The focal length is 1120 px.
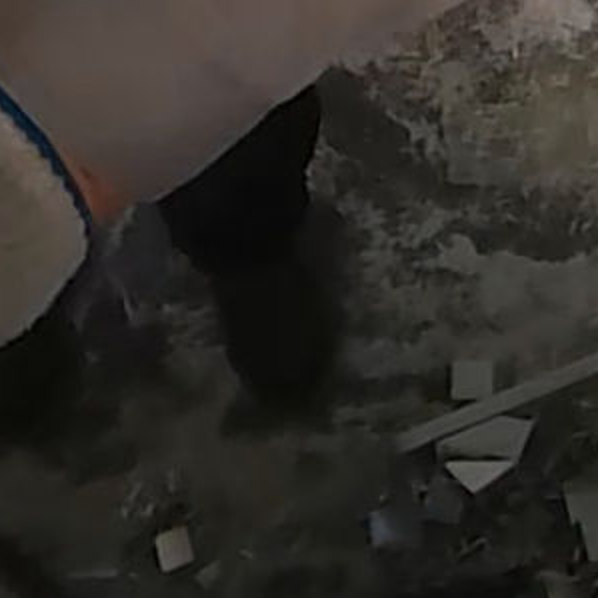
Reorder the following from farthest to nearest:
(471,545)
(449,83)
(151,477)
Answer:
(449,83) → (151,477) → (471,545)

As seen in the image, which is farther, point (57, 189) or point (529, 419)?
point (529, 419)

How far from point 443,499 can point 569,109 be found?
17.64 inches

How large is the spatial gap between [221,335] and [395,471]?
0.231 metres

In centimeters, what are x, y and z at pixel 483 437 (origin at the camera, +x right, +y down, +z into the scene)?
(17.2, 12.9, 103.4)

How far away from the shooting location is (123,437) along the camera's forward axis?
112.2 centimetres

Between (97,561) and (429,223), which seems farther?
(429,223)

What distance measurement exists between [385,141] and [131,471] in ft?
1.446

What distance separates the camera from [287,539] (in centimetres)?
104.7

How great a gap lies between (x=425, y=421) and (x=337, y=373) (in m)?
0.105

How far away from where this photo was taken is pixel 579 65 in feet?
3.888

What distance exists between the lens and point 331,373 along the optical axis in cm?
112.6

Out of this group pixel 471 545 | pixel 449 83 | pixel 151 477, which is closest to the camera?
pixel 471 545

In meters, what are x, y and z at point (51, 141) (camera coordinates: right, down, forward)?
(-0.069, -0.044, 0.322)

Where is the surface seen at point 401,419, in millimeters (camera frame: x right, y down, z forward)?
(100, 118, 1088)

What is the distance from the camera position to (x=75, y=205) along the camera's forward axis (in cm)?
32.7

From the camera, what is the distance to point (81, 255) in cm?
33.7

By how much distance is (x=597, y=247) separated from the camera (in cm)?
112.0

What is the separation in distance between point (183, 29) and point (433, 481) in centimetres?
77.0

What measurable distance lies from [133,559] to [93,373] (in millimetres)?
203

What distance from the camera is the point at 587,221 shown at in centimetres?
113.3

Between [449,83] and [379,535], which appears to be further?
[449,83]

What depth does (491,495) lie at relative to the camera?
39.86 inches
